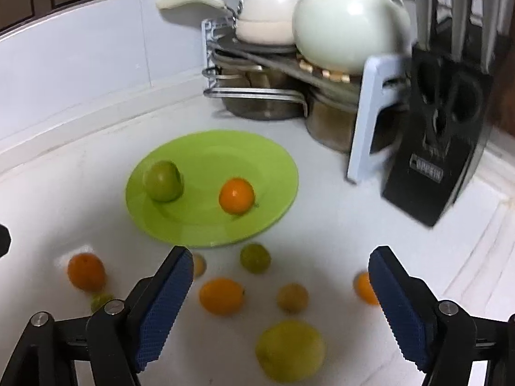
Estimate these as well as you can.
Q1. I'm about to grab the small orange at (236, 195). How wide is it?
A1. 42mm

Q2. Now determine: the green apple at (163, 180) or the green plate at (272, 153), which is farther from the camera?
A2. the green plate

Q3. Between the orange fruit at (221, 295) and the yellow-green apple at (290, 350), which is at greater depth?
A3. the orange fruit

